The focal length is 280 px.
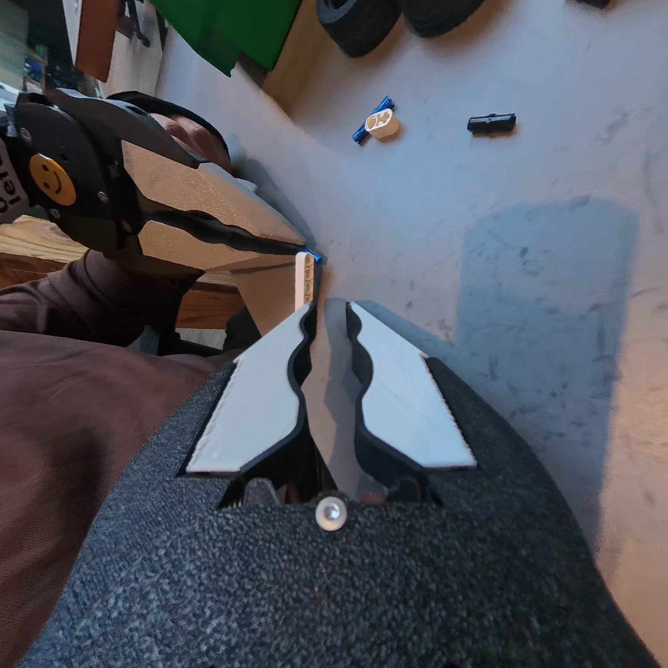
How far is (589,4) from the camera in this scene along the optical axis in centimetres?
9.0

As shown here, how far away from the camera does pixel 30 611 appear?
161mm

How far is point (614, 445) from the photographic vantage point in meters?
0.09

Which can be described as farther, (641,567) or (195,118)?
(195,118)

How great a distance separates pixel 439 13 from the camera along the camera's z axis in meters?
0.11

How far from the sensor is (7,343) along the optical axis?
0.27 m

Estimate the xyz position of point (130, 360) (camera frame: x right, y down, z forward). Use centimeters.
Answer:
(-21.2, 2.8, 29.2)

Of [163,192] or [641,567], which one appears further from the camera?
[163,192]

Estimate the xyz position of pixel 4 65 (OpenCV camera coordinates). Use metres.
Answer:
(-4.200, -3.424, 3.571)

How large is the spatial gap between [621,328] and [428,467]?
7.6 cm

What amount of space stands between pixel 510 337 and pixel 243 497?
101mm

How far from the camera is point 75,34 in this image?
36.2cm

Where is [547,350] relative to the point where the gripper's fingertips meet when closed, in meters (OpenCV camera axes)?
(0.074, 0.020, -0.056)

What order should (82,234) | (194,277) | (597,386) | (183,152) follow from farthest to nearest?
1. (194,277)
2. (82,234)
3. (183,152)
4. (597,386)

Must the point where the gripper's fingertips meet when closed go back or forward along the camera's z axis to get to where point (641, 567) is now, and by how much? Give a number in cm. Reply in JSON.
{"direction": "back", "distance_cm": 7.2}

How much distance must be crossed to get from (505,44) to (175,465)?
0.18m

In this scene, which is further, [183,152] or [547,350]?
[183,152]

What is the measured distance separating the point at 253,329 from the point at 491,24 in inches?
14.07

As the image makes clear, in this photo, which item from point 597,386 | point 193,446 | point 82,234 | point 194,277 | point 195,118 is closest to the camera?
point 193,446

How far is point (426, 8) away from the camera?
4.41 inches

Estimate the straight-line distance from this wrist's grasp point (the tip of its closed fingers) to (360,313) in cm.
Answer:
3.2

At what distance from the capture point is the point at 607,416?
86 mm

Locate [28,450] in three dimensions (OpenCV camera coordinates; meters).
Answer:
(-0.224, 0.085, 0.205)

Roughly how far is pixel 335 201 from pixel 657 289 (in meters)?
0.14

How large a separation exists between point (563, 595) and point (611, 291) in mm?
85

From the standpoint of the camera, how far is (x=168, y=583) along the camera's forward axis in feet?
0.14

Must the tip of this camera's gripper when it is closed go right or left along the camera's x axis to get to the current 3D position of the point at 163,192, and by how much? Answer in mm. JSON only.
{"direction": "left", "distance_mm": 92}
